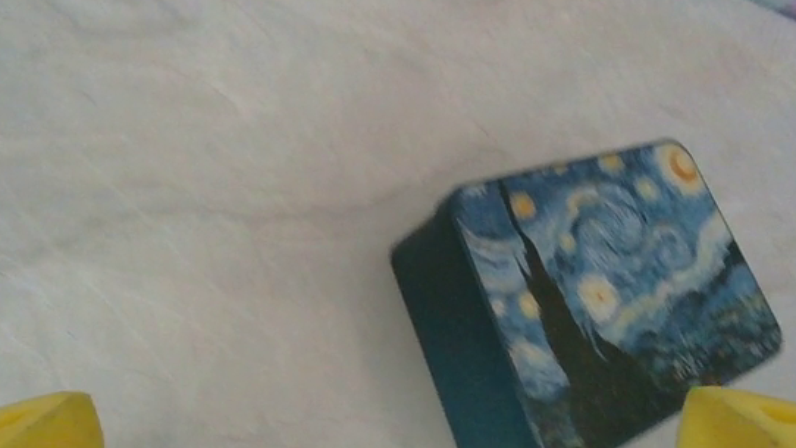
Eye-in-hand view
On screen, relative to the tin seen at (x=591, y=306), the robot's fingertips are lower.
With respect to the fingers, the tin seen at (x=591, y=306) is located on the right.
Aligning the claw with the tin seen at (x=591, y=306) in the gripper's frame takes 9.5 centimetres to the right and 8.6 centimetres down.
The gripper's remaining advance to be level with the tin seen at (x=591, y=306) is 14.8 centimetres.
